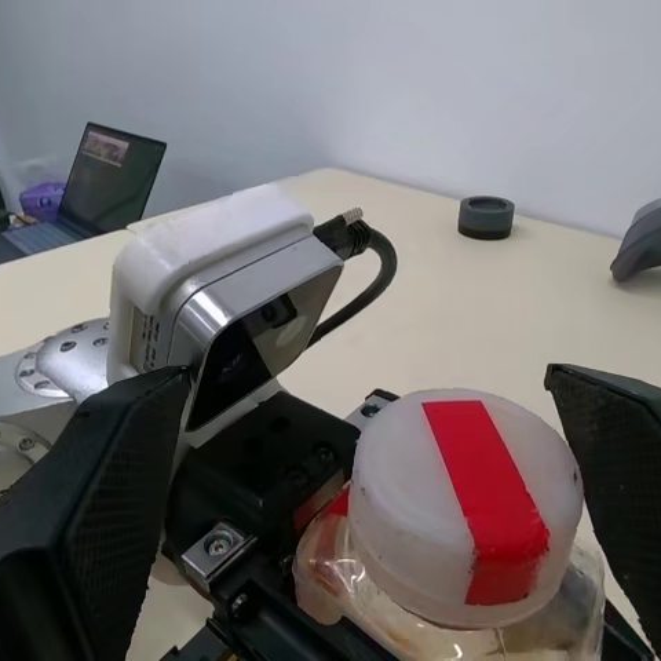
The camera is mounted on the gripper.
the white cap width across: 3.3 centimetres
